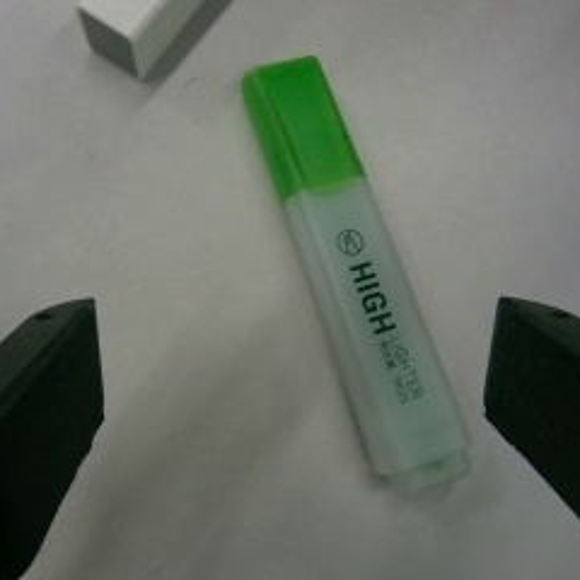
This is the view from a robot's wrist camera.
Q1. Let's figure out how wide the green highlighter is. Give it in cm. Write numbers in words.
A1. two centimetres

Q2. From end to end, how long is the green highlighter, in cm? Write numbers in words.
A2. twelve centimetres

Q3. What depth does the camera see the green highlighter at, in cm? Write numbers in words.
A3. thirteen centimetres

